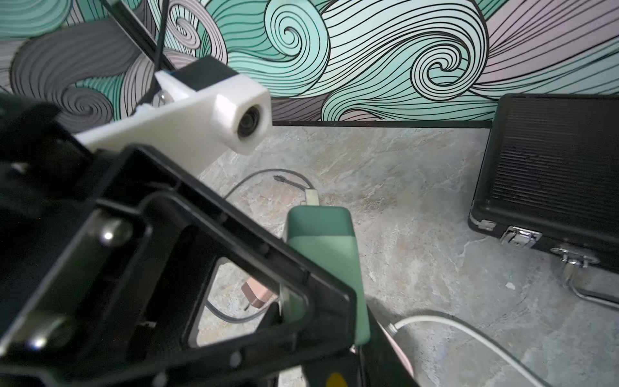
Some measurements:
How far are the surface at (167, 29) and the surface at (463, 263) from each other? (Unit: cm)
77.9 centimeters
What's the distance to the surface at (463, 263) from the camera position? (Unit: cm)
29.3 centimeters
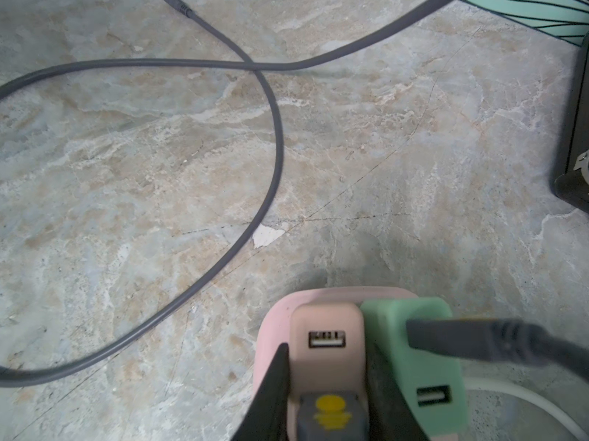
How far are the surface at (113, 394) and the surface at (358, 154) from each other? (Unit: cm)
21.0 centimeters
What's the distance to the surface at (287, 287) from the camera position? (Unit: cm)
16.5 centimeters
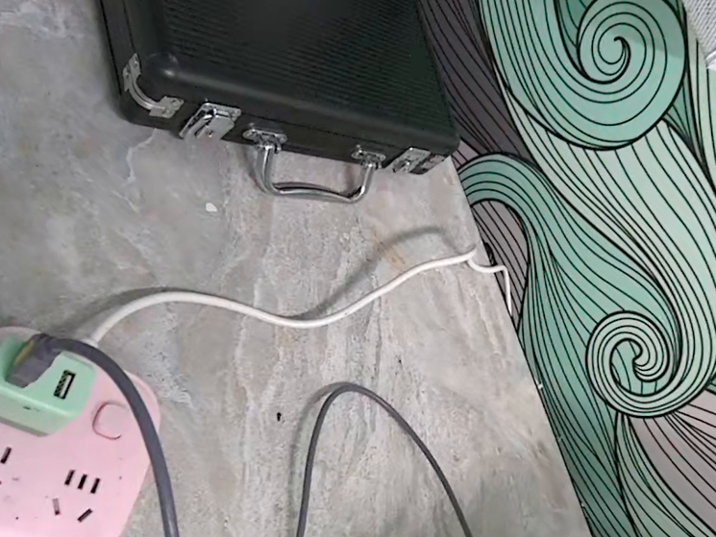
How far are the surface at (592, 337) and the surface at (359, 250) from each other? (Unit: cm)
29.5 centimeters
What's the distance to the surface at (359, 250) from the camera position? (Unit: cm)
57.1 centimeters
